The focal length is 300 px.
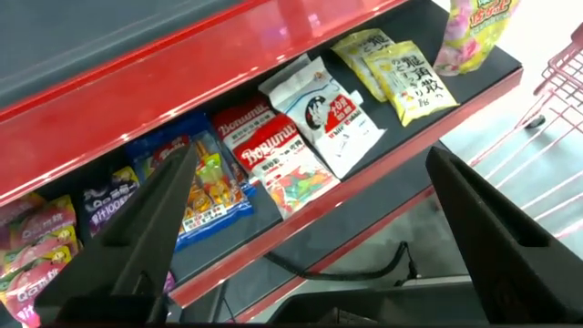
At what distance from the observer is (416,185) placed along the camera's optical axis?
0.94m

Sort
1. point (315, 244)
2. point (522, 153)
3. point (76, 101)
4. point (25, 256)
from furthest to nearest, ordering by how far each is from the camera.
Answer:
point (522, 153) → point (315, 244) → point (25, 256) → point (76, 101)

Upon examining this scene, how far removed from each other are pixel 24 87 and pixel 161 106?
0.07m

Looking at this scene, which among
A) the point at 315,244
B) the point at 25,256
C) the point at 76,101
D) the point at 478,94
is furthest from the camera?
the point at 315,244

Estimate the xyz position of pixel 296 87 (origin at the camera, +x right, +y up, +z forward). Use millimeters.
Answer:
(12, 165, 581)

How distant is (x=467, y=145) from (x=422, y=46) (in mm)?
572

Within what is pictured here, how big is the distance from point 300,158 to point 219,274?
0.25 meters

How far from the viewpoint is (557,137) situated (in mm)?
1097

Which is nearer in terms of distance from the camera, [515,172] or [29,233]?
[29,233]

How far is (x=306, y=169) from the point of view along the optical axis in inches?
21.40

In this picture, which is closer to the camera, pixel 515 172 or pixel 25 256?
pixel 25 256

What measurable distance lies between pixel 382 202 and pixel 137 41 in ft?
2.83

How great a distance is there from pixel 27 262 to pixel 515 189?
130.8 centimetres

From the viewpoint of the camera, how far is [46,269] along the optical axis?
0.47 meters

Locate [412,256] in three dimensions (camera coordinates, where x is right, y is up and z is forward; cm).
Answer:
(38.9, -26.8, 94.9)

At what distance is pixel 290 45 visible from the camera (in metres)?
0.19

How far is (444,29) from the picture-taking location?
2.268ft

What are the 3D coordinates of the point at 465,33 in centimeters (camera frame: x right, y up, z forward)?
(33.4, 26.6, 56.0)

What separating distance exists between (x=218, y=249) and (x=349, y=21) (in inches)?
16.56

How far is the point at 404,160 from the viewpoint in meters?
0.61

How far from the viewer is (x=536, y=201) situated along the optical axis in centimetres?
98.7

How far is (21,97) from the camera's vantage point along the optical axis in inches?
5.87
